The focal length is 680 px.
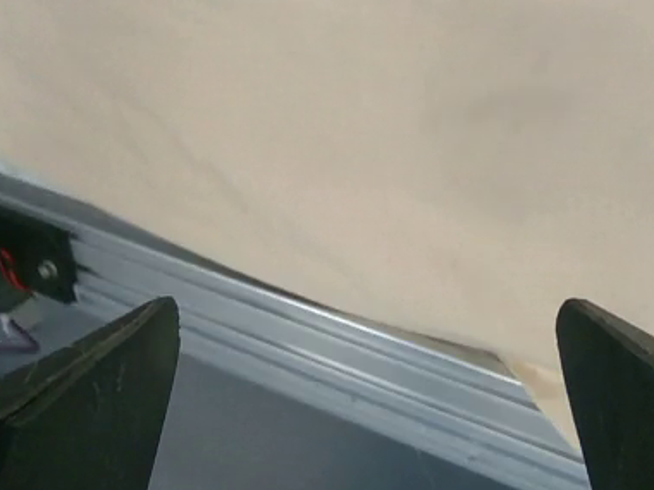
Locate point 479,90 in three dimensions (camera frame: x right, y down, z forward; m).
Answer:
(0.068, -0.069, 0.298)

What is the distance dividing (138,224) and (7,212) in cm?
12.5

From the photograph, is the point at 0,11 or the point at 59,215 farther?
the point at 59,215

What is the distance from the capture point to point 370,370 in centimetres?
43.5

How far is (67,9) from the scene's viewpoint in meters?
0.39

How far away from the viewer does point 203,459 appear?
1.968 ft

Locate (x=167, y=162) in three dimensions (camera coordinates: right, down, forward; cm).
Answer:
(-9.7, -5.1, 42.0)

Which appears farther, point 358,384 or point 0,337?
point 0,337

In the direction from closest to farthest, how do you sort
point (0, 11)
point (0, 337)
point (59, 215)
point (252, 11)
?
point (252, 11) → point (0, 11) → point (59, 215) → point (0, 337)

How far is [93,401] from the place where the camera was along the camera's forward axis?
10.6 centimetres

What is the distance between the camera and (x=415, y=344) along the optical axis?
404mm

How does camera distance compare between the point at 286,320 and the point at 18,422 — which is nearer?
the point at 18,422

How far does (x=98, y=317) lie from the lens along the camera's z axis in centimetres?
55.2

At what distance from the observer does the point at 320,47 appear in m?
0.33

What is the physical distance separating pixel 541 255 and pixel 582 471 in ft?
0.50

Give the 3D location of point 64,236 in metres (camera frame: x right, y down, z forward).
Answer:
(-0.192, -0.007, 0.510)

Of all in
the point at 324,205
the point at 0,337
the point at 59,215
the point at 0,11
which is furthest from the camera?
the point at 0,337

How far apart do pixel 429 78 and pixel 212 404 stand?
13.52 inches

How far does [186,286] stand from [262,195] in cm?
11.2

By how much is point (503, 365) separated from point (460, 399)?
0.04m

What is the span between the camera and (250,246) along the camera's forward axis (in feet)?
1.40

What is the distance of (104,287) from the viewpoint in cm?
52.4

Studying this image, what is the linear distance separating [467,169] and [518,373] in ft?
0.42
